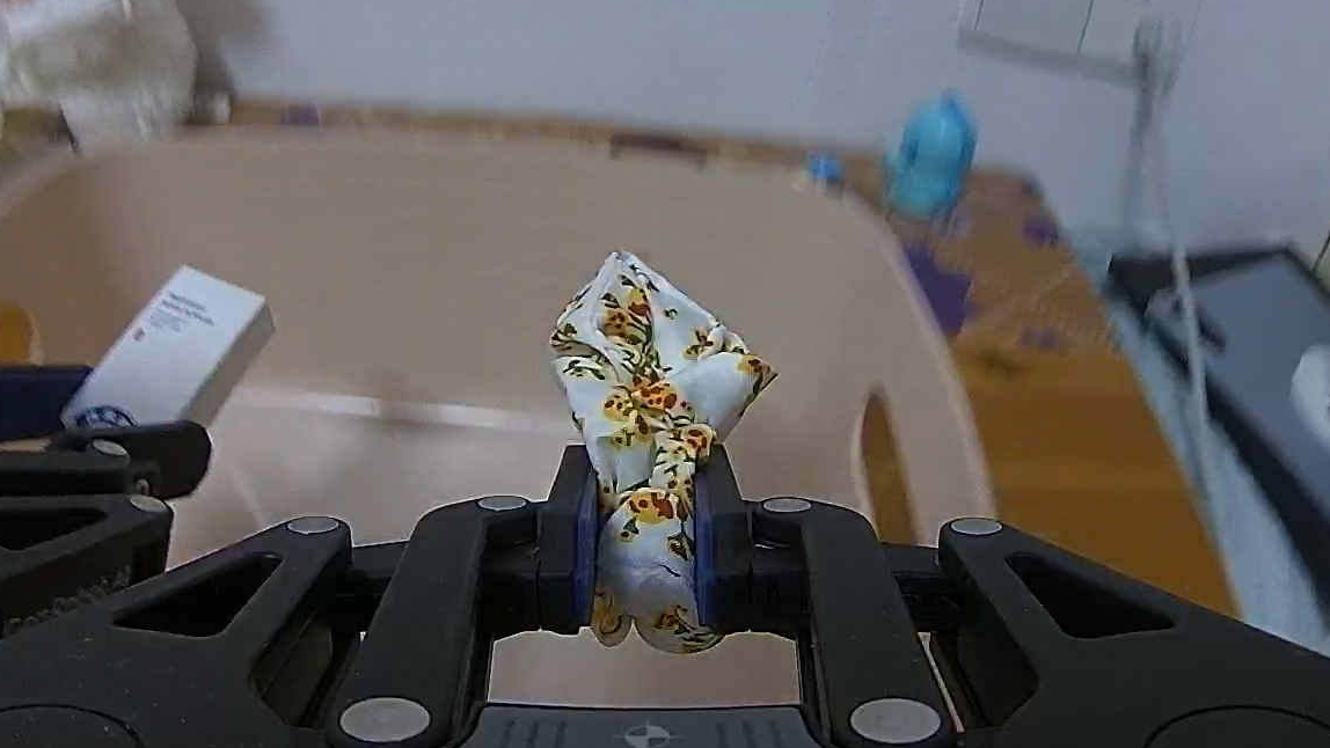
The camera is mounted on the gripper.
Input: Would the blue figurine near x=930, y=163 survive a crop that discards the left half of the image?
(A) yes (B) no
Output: A
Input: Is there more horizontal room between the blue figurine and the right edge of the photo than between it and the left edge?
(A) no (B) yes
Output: A
